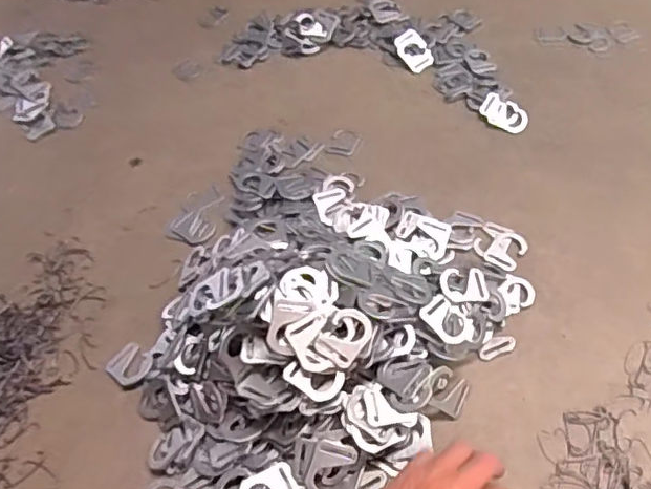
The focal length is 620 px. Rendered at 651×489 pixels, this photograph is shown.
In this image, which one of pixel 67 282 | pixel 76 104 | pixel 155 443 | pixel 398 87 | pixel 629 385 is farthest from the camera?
pixel 76 104

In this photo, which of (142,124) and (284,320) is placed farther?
(142,124)

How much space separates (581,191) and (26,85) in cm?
71.9

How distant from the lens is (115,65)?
904 millimetres

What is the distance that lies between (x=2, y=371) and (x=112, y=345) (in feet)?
0.32

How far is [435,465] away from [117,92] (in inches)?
26.18

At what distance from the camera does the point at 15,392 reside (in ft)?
2.06

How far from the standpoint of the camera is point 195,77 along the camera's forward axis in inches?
34.11

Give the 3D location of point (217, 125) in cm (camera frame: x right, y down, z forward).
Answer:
(-12.6, -14.6, 80.5)

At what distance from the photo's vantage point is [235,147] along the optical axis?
762mm

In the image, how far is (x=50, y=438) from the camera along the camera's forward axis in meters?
0.59

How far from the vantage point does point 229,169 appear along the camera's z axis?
0.74 m

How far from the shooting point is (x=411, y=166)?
0.70 metres

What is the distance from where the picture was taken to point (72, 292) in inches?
27.05

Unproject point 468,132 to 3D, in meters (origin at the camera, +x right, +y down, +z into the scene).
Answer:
(0.169, -0.132, 0.716)

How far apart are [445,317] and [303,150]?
11.98 inches

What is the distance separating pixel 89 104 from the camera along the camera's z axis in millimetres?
866

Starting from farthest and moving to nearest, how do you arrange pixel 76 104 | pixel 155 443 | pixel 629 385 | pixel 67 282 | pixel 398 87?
pixel 76 104
pixel 398 87
pixel 67 282
pixel 155 443
pixel 629 385

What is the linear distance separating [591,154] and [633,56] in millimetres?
184

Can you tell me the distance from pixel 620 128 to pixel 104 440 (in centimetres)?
60.5

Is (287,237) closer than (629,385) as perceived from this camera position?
No

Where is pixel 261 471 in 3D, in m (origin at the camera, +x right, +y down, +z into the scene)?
(-0.048, 0.181, 0.511)
